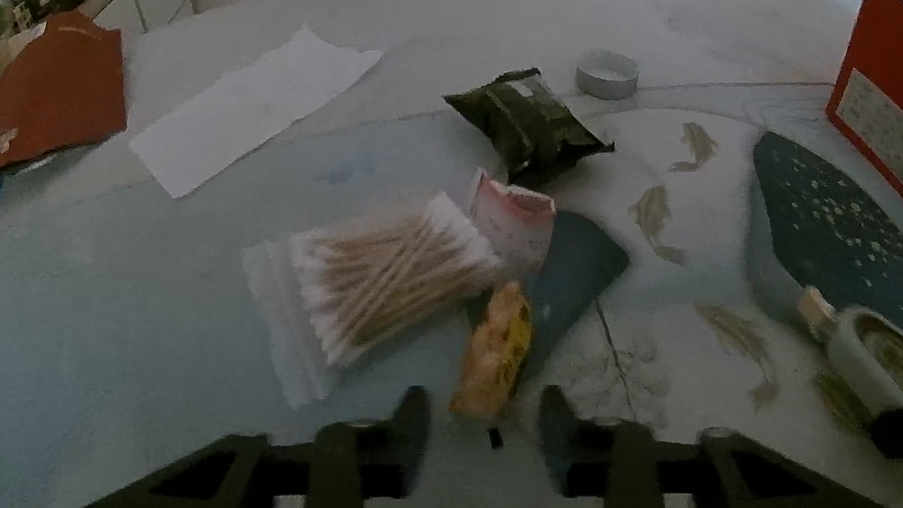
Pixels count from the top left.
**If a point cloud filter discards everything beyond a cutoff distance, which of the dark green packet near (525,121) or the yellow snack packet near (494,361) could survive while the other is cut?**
the yellow snack packet

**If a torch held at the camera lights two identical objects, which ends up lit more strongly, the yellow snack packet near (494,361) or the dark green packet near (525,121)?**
the yellow snack packet

